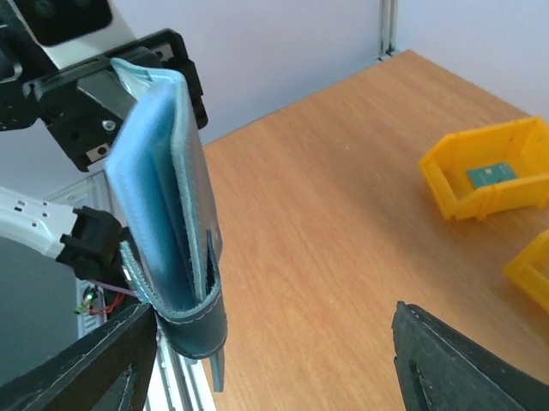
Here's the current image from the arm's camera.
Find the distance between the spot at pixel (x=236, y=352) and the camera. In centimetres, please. 46.7 centimetres.
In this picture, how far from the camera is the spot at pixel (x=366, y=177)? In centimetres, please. 60.8 centimetres.
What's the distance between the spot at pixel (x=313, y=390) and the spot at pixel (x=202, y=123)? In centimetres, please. 35.4 centimetres.
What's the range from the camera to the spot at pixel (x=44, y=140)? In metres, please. 0.681 metres.
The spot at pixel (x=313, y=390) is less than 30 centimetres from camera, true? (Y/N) N.
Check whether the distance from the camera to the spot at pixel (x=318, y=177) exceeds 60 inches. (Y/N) N.
